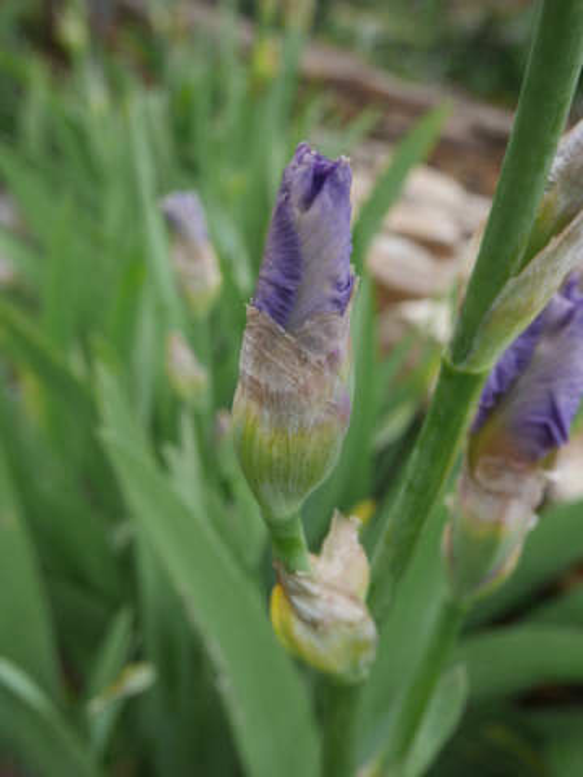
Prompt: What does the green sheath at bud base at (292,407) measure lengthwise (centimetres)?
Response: 3.6 centimetres

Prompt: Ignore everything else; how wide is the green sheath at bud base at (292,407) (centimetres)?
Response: 2.0 centimetres

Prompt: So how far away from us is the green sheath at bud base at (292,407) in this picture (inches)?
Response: 8.4 inches

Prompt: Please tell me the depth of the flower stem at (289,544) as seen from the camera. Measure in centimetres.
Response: 23.1 centimetres

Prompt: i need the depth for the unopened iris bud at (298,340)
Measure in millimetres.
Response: 208 millimetres

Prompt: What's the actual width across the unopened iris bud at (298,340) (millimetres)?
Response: 18 millimetres

